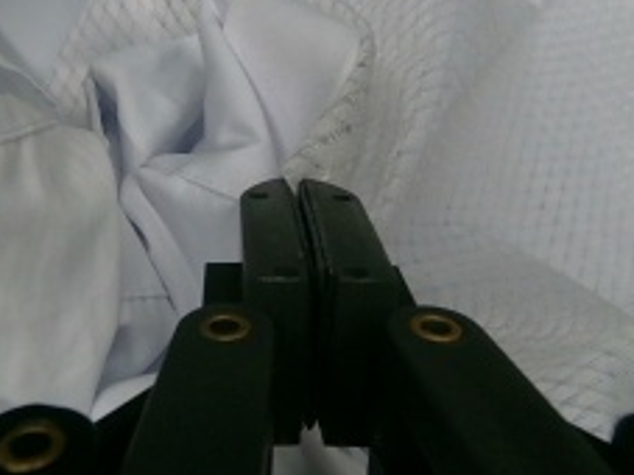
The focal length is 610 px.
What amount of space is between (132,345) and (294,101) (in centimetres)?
9.1

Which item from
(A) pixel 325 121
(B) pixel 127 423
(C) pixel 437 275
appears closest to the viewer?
(B) pixel 127 423

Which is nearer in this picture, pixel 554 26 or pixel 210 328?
pixel 210 328

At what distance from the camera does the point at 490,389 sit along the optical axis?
6.4 cm

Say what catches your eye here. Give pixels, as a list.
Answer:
- crumpled white shirt (71, 210)
- white mesh bag (546, 113)

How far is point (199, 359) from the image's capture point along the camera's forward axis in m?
0.066

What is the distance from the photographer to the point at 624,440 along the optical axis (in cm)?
6.3

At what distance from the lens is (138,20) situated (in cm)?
22.2

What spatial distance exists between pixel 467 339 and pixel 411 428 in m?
0.013

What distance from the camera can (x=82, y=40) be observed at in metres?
0.223

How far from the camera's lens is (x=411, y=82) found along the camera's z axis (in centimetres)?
22.9

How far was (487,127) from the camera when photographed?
23.5 cm

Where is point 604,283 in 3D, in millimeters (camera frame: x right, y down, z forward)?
(96, 15, 220)

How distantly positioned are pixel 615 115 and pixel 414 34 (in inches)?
3.19

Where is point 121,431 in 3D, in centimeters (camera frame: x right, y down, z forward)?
(-2.1, 2.0, 6.3)

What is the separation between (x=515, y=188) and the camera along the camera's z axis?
0.749 ft

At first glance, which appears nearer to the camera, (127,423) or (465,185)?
(127,423)

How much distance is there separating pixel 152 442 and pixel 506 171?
0.655 ft
